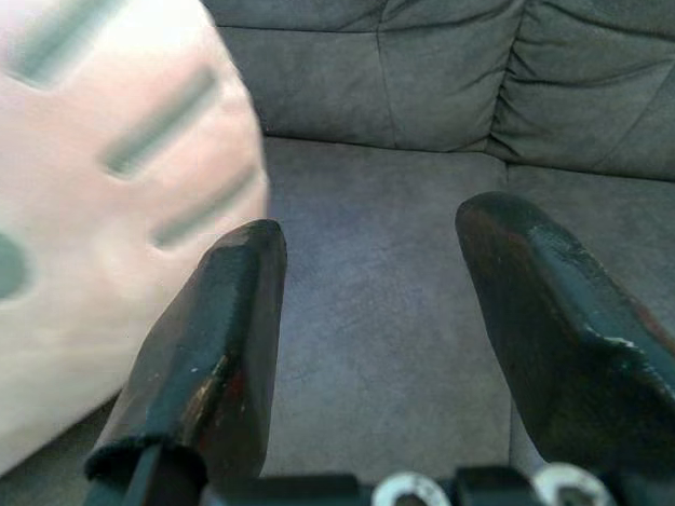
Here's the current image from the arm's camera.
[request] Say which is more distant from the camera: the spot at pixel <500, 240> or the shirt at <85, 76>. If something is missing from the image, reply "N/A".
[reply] N/A
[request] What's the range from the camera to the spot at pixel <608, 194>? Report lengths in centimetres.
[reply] Approx. 45.4cm.
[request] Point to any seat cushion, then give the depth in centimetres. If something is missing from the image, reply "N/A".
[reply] <379, 317>, 36.3cm
